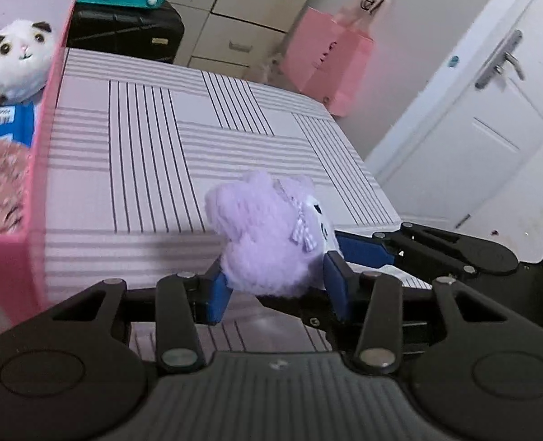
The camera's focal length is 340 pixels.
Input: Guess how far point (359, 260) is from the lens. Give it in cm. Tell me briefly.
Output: Depth: 20.9 cm.
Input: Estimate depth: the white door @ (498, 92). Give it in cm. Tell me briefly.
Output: The depth is 81.5 cm.
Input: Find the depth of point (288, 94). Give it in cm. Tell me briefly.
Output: Its depth is about 49.4 cm.
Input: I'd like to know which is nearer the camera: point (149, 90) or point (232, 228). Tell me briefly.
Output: Point (232, 228).
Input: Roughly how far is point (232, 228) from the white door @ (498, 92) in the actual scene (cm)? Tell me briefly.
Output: Looks like 105.3 cm.
